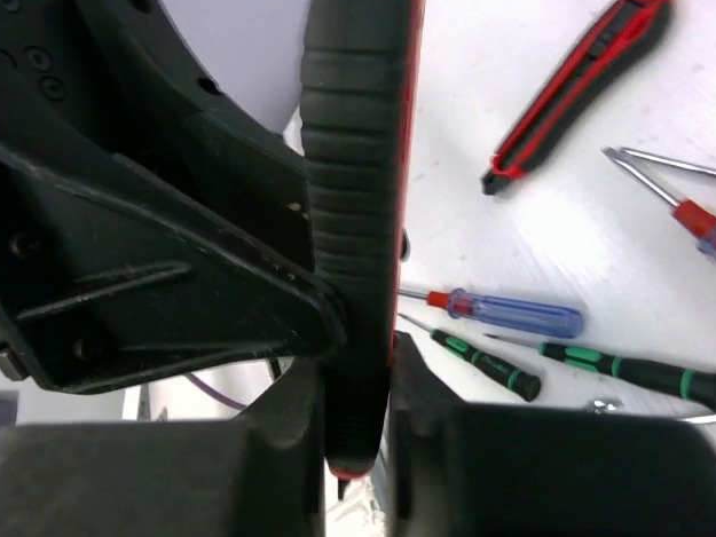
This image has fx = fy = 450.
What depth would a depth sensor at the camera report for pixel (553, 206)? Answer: I'd estimate 30 cm.
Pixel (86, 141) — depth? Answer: Looks like 10 cm.
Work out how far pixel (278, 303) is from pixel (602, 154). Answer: The distance is about 27 cm.
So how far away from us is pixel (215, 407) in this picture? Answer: The depth is 67 cm.
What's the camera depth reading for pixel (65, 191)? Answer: The camera is 9 cm from pixel (65, 191).
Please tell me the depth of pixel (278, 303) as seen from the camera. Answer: It's roughly 9 cm from the lens.
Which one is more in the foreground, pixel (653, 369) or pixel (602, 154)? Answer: Pixel (653, 369), by the look of it.
